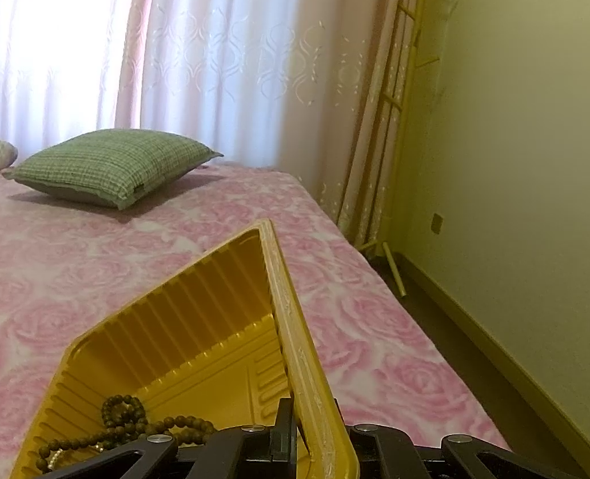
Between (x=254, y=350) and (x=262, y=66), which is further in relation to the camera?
(x=262, y=66)

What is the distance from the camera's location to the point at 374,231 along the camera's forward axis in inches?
82.37

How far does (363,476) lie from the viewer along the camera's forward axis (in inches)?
3.24

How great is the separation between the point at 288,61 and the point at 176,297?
1693mm

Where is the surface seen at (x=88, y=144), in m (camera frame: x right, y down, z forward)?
(-0.480, -0.237, 0.907)

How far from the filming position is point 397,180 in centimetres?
209.0

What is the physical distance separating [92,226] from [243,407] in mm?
660

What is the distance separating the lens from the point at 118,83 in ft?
5.395

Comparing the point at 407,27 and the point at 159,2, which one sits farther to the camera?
the point at 407,27

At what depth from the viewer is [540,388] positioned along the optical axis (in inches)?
45.86

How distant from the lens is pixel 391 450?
79 mm

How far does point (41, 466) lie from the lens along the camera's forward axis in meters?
0.166

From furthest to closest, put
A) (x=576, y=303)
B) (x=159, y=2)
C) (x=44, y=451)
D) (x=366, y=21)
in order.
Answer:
(x=366, y=21)
(x=159, y=2)
(x=576, y=303)
(x=44, y=451)

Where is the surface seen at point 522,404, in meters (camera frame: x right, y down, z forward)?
(0.768, 0.530, 1.213)

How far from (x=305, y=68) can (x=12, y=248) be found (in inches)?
59.42

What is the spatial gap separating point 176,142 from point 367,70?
3.791 feet

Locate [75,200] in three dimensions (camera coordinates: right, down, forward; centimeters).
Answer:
(-49.1, -10.3, 87.5)

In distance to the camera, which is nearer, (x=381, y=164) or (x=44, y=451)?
(x=44, y=451)

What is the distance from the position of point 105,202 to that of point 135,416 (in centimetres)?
67.0

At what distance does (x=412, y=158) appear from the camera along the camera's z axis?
2.061m

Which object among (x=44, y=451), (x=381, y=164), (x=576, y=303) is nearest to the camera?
(x=44, y=451)

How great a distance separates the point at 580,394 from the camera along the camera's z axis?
3.263 ft

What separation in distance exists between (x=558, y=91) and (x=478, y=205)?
0.594 meters
